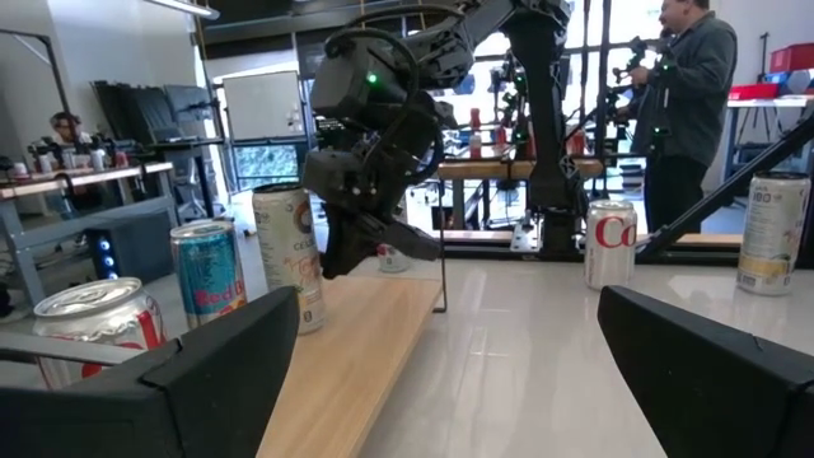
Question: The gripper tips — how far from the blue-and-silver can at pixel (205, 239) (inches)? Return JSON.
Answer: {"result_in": 12.1}

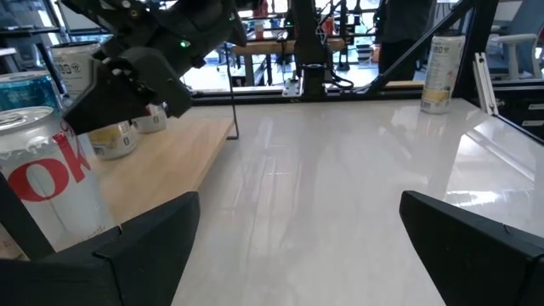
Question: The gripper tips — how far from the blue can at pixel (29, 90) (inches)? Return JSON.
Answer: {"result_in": 12.4}

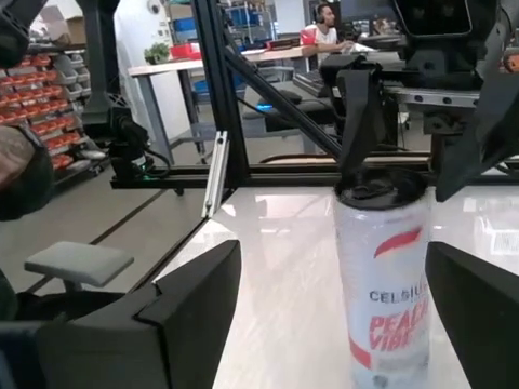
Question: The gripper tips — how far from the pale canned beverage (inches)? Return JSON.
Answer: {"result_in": 3.1}

